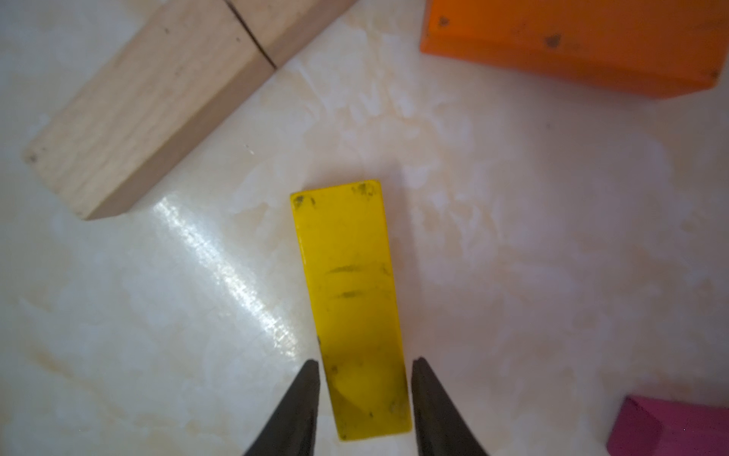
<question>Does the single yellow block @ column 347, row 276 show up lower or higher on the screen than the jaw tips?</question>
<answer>higher</answer>
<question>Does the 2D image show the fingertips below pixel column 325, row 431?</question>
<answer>no</answer>
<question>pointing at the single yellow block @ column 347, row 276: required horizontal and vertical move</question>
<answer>left: 0.5 centimetres, then up: 3.9 centimetres</answer>
